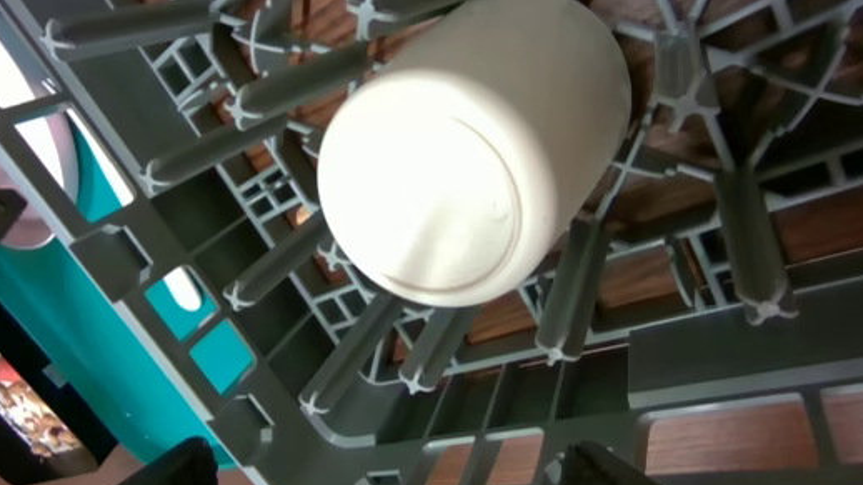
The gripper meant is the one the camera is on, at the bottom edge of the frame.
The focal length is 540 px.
Would the hand remain short of the rack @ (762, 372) following a 10 cm forward move along its axis?
=> No.
Is the rack found on the right side of the jaws from the camera's view?
=> Yes.
Where do I need to move, side to side and up and down, to be pointing at the small cup?
=> 1.6 cm to the right, then 5.0 cm up.
